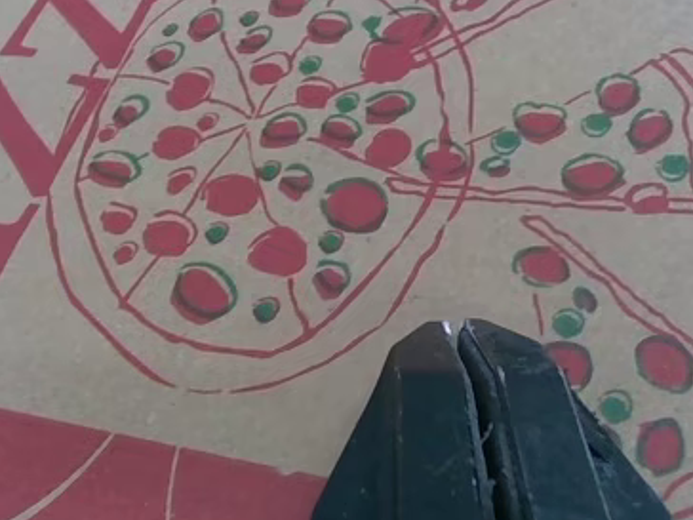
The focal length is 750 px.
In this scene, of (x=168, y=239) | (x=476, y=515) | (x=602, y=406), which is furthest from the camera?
(x=168, y=239)

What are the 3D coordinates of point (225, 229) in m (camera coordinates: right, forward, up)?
(-0.020, 0.127, 0.005)

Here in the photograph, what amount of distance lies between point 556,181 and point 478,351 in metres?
0.044

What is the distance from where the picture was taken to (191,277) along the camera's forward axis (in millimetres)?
123

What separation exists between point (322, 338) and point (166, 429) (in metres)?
0.026

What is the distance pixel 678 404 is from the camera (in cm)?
9.0

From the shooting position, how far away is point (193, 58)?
15.5cm

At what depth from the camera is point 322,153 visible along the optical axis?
131 mm

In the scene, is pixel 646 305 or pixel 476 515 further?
pixel 646 305

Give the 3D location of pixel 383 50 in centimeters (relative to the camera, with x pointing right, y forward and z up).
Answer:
(0.7, 13.9, 3.9)

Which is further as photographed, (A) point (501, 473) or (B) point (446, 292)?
(B) point (446, 292)

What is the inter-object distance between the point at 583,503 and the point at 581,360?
38mm

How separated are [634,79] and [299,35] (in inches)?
2.53

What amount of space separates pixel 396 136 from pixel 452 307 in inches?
1.40

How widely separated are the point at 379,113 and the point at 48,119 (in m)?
0.071

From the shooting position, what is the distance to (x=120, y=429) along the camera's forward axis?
11.0cm

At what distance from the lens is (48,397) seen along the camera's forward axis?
11.7cm

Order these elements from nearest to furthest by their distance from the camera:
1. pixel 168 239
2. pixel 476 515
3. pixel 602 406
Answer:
1. pixel 476 515
2. pixel 602 406
3. pixel 168 239

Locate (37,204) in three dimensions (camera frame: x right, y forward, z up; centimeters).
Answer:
(-5.8, 14.3, 1.0)

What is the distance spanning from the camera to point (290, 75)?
143mm

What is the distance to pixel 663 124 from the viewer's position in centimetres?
11.3

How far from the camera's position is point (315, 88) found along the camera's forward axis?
140mm

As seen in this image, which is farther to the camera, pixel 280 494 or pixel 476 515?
pixel 280 494
